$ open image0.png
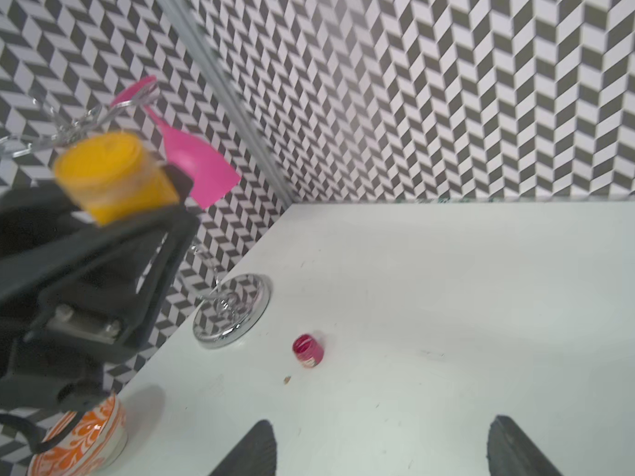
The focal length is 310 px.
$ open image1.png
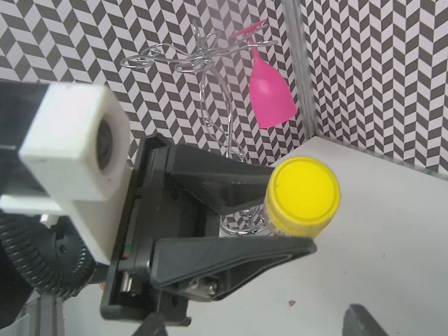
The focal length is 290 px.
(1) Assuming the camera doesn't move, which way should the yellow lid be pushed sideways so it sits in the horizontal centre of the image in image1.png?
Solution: Left
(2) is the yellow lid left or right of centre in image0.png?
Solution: Left
